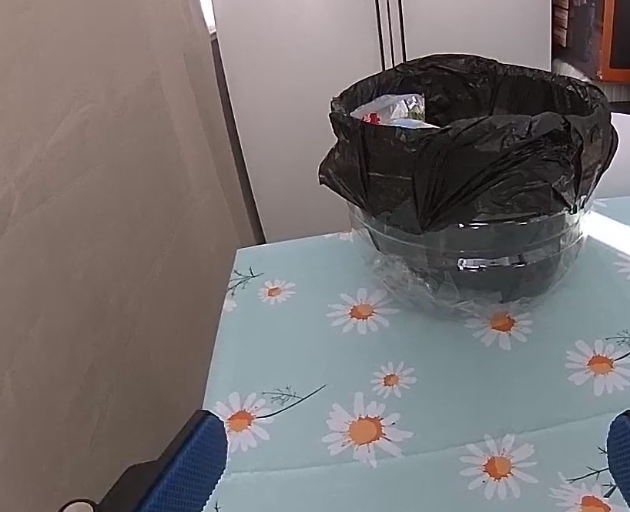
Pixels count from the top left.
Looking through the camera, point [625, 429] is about 8.5 cm away.
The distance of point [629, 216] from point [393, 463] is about 42.5 cm.
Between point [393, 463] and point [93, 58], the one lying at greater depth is point [93, 58].
